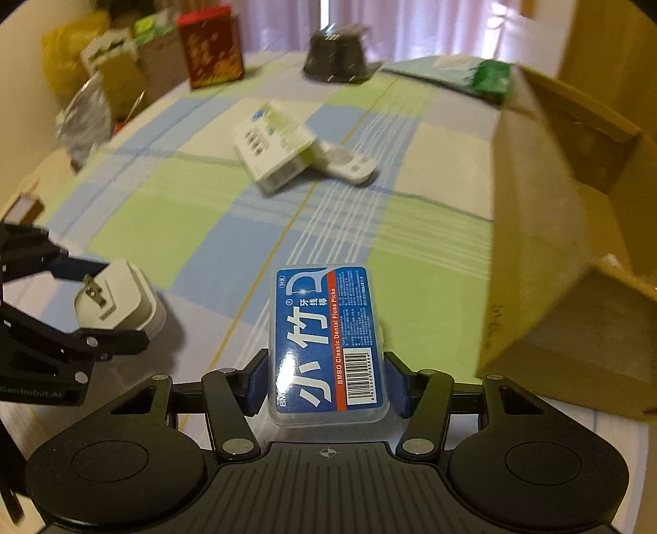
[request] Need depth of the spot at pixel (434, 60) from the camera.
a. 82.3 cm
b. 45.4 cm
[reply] b
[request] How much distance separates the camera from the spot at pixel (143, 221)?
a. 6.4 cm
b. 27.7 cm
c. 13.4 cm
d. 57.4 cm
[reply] b
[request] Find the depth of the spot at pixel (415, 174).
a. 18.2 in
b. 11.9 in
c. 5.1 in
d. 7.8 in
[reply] b
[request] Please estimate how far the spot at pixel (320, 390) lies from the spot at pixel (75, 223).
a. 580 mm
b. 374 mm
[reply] b
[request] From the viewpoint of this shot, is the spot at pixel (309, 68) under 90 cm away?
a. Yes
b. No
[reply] a
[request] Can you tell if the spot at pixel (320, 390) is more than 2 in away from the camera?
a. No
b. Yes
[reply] b
